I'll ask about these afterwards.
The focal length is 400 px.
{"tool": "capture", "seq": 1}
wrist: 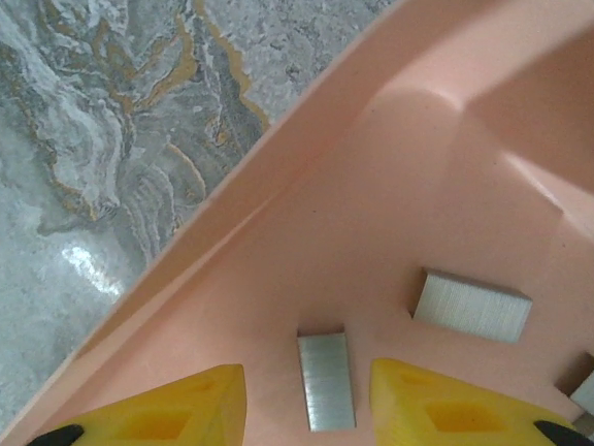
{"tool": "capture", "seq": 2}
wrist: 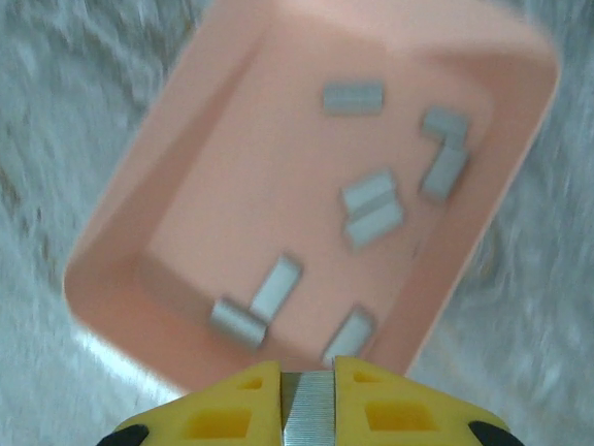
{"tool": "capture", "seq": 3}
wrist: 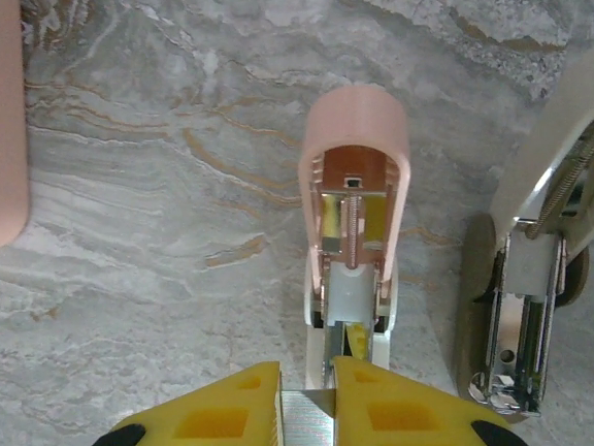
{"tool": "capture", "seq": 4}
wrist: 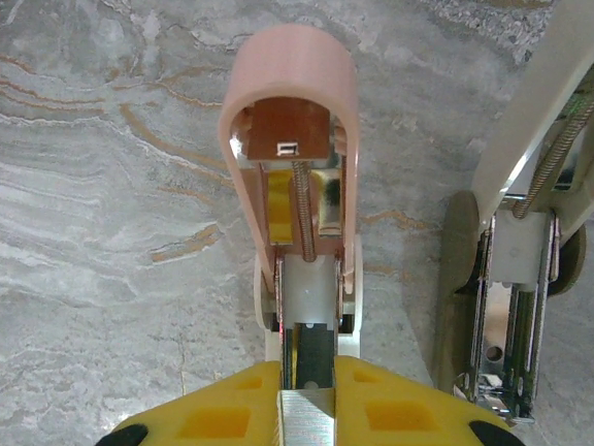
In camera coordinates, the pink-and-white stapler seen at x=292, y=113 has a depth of 6.0 centimeters.
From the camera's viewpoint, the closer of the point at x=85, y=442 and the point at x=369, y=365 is the point at x=369, y=365.
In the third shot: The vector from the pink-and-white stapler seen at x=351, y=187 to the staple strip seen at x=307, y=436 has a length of 5.6 centimeters.
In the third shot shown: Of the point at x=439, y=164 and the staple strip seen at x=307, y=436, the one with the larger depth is the point at x=439, y=164.
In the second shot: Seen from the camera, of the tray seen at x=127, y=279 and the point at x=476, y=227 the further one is the tray seen at x=127, y=279.
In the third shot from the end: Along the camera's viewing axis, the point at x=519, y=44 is 15.3 centimeters out.
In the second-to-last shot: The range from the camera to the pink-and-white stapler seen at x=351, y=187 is 8.3 centimeters.
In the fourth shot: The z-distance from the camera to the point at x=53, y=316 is 13.2 centimeters.
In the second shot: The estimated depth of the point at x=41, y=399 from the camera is 19.5 centimeters.
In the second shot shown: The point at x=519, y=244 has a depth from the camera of 18.2 centimeters.
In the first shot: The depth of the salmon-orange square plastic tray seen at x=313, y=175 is 10.0 centimeters.
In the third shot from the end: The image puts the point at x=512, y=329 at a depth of 17.9 centimeters.
